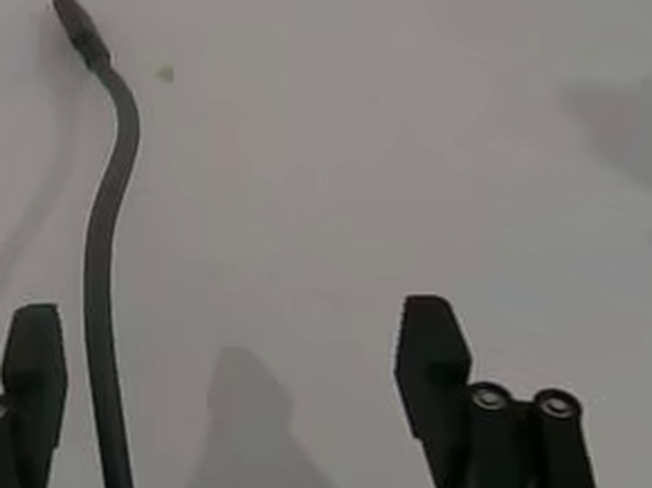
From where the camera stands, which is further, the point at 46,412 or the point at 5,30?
the point at 5,30

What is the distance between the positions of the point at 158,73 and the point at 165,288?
0.086 metres

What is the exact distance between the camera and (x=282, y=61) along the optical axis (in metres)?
0.323

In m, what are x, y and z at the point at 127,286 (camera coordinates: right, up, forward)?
(-0.064, -0.014, 0.279)

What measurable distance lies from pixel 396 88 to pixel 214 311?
0.344 ft

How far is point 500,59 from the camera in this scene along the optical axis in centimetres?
32.7

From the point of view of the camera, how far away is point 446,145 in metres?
0.308

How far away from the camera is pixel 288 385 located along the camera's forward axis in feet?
0.874

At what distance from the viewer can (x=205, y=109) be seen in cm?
31.1

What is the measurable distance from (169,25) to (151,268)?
10.1cm

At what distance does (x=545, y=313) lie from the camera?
0.278 metres

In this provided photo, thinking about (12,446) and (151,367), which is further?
(151,367)

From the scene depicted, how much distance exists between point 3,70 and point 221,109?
83 millimetres

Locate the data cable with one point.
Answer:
(100, 235)

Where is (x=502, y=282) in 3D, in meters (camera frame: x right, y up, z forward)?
(0.054, -0.012, 0.284)

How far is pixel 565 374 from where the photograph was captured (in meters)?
0.269

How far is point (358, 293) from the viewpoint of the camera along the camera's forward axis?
28.1 cm

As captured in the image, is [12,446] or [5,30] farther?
[5,30]
